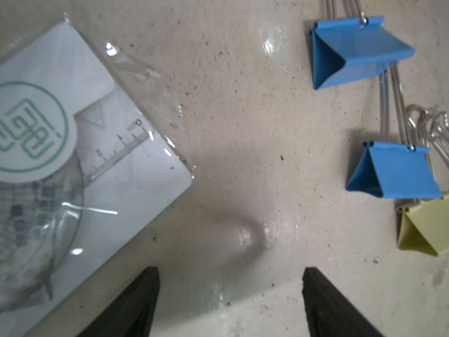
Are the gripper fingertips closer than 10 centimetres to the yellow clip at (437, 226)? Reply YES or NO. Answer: NO.
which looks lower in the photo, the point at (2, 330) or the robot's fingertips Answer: The point at (2, 330) is lower in the photo.
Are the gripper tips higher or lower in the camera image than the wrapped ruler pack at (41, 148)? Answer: The gripper tips are lower in the camera image.
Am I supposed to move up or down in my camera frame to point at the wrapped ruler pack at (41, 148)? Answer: It's up.
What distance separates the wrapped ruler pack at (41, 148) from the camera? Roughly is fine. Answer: Maybe 7 centimetres.
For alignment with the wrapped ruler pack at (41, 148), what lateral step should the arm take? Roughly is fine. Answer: Maybe 8 centimetres left.
